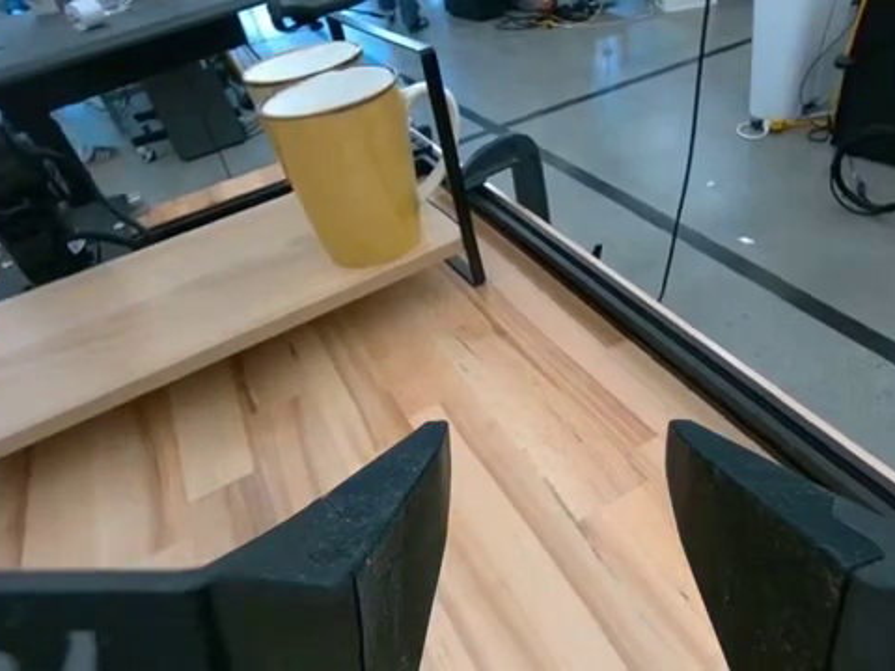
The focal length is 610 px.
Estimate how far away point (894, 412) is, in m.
1.312
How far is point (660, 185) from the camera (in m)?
2.233
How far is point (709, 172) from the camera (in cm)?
227.7
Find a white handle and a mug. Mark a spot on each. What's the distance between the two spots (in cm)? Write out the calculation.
White handle: pixel (420, 90), depth ≈ 41.1 cm
Mug: pixel (336, 118), depth ≈ 37.4 cm
Difference in the image plane ≈ 5.7 cm
Depth difference = 41.1 - 37.4 = 3.7 cm
Straight-line distance = sqrt(difference in the image plane^2 + depth difference^2) = sqrt(5.7^2 + 3.7^2) = 6.8 cm
